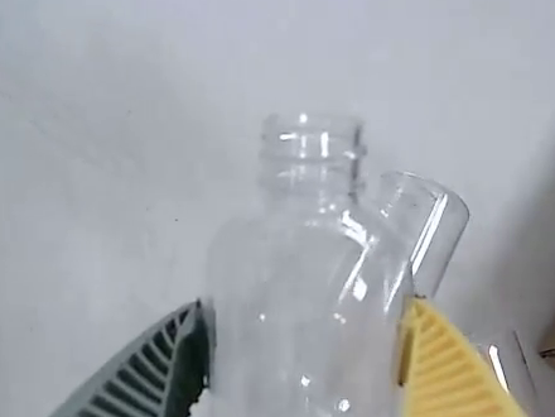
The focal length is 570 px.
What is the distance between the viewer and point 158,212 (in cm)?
22.3

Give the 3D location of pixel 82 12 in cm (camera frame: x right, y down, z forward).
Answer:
(-8.1, -8.1, 23.8)

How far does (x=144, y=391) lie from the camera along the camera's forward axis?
0.10 m

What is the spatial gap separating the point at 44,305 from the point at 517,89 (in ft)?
0.72

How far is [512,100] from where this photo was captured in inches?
10.21

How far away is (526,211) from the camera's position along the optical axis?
24.7 cm

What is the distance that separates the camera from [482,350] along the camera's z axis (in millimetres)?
230

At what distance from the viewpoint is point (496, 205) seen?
24.6cm

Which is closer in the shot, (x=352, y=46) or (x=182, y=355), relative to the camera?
(x=182, y=355)

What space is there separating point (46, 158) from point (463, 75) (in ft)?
0.60

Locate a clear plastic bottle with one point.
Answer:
[307, 284]

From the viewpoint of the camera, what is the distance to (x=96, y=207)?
22.0cm

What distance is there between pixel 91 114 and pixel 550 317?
20.5 centimetres

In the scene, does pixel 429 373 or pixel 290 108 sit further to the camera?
pixel 290 108

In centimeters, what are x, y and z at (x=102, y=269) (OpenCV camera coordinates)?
(-6.6, 2.3, 21.5)

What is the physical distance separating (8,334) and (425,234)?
16.6cm

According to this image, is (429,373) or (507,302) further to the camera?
(507,302)

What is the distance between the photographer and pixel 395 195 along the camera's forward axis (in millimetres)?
238
